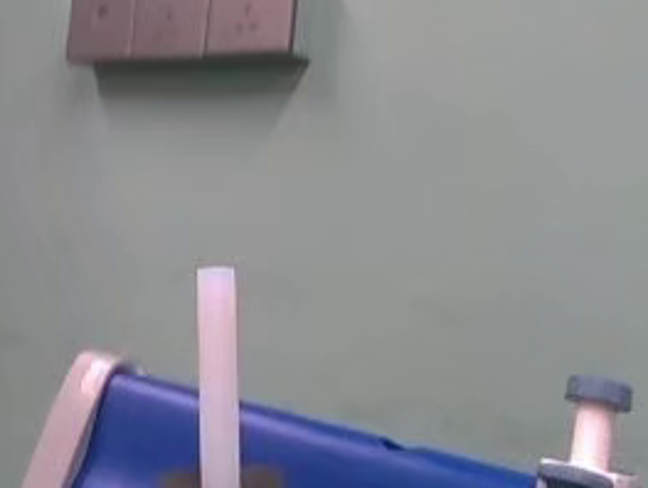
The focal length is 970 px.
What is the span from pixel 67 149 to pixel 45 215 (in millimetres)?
74

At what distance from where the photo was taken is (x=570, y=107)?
71.6 centimetres

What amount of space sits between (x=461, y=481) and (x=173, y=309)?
1.914 ft

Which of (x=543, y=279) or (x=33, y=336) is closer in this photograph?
(x=543, y=279)

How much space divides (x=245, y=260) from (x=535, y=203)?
256 millimetres

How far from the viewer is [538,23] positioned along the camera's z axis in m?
0.729

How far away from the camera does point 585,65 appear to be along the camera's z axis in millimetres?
712

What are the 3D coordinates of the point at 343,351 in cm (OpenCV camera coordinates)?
(1.3, 8.4, 80.0)

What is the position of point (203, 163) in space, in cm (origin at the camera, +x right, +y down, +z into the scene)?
(-11.1, -7.3, 88.1)

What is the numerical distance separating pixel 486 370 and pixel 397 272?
0.099m

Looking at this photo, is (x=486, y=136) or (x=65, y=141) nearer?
(x=486, y=136)

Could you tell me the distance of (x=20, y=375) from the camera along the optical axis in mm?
987

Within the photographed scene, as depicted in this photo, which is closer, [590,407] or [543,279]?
[590,407]

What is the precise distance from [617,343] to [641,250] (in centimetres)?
6.5

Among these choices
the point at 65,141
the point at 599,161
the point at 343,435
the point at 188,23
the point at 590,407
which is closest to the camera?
the point at 590,407

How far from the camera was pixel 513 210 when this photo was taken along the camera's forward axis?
734 millimetres

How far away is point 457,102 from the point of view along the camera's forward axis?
2.491 feet

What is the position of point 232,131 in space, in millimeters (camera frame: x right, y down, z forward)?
(-82, -101, 865)

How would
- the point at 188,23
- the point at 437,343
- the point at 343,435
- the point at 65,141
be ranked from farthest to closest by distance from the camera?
the point at 65,141
the point at 188,23
the point at 437,343
the point at 343,435

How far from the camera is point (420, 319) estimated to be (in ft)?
2.520

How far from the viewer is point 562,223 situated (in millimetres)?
717

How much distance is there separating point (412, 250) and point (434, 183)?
54mm

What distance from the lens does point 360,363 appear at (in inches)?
31.17
